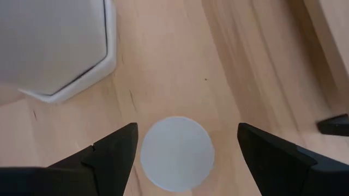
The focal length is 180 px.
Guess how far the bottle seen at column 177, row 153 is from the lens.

Depth: 11 centimetres.

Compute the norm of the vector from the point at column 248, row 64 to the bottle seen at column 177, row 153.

Just about 13 centimetres.

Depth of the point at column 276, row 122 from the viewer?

I'd estimate 18 centimetres.

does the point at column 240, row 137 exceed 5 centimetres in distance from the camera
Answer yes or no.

yes

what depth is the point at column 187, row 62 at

18 centimetres from the camera.

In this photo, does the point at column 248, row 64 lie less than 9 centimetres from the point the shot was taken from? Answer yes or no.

no

